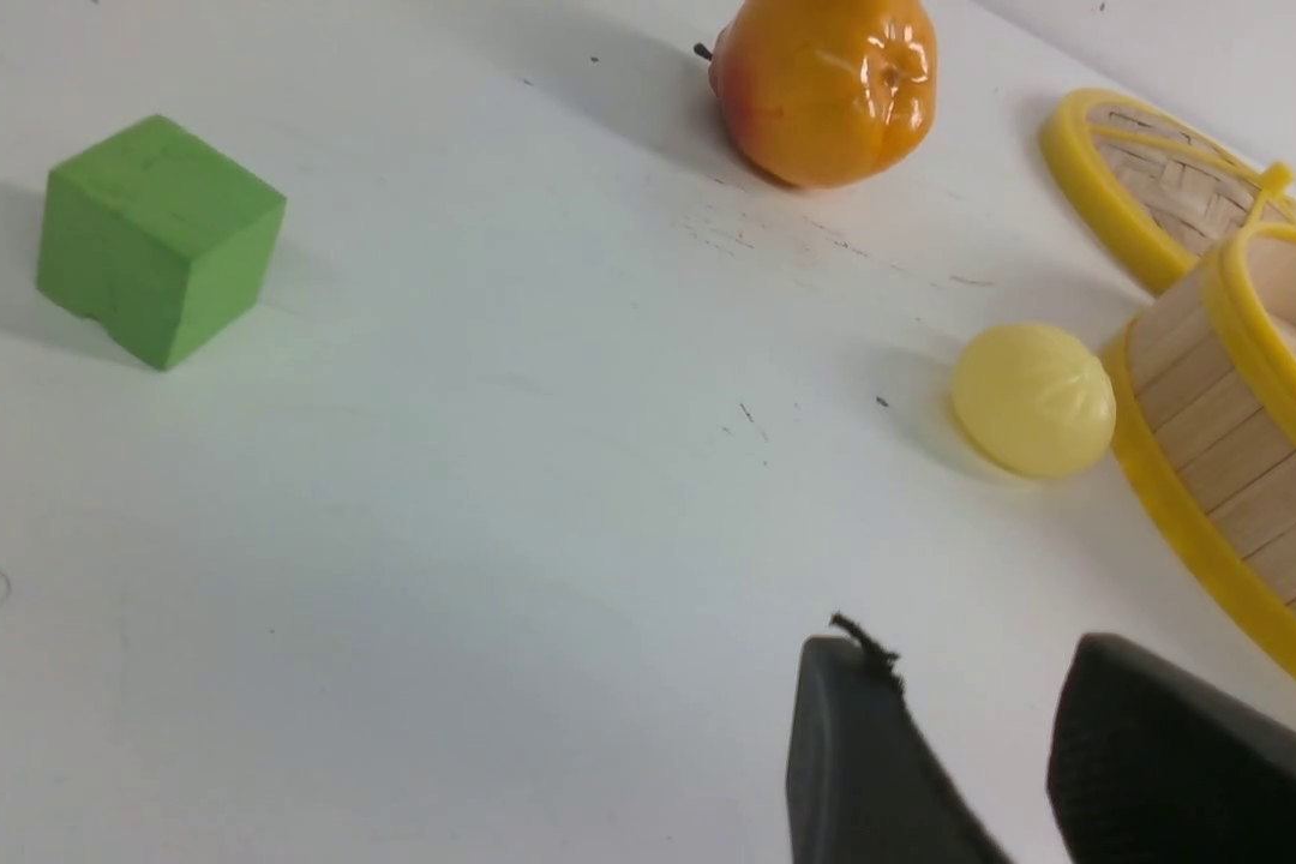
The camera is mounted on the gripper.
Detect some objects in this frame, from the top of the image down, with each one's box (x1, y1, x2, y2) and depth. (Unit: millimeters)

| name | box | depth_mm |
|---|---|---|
| orange fruit | [709, 0, 937, 187] | 380 |
| green block | [37, 115, 286, 370] | 214 |
| yellow ball | [952, 324, 1116, 478] | 344 |

